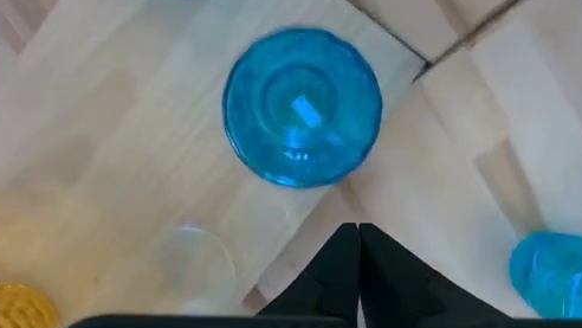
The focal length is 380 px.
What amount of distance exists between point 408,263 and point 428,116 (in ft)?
0.703

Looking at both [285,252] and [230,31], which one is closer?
[230,31]

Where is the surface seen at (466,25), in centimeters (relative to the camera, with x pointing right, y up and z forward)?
(12.6, 9.9, 26.5)

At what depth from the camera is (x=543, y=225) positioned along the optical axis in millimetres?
265

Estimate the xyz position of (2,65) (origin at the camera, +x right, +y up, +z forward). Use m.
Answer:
(-0.206, 0.070, 0.295)

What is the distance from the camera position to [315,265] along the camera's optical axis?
0.252 feet

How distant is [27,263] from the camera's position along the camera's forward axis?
0.250 metres

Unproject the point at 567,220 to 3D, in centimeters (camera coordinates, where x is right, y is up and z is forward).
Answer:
(20.5, -4.2, 26.3)

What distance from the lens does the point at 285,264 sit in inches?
11.09

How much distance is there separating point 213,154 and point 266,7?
0.094 meters

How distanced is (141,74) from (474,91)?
0.224m

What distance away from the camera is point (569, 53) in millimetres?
259

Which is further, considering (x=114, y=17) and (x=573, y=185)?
(x=573, y=185)

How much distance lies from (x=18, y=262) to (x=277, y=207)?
0.164 metres

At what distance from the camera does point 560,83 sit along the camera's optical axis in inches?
10.26

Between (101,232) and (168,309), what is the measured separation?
63 mm

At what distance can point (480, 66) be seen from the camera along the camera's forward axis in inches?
10.45

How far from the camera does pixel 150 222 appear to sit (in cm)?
24.4

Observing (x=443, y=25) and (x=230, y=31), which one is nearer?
(x=230, y=31)

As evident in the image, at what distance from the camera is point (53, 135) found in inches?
9.69

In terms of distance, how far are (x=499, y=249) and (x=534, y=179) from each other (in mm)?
57
